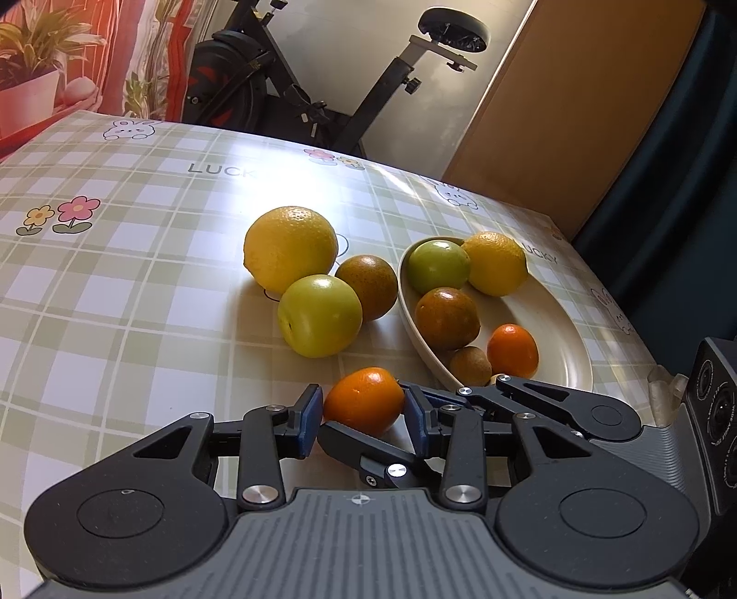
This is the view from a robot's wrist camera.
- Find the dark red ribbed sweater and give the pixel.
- Dark red ribbed sweater not found
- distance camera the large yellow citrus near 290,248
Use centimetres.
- 18.9 cm
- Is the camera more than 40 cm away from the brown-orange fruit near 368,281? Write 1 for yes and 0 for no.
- 0
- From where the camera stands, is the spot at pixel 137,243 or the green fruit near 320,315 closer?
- The green fruit near 320,315
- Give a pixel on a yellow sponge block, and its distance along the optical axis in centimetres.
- Not in view
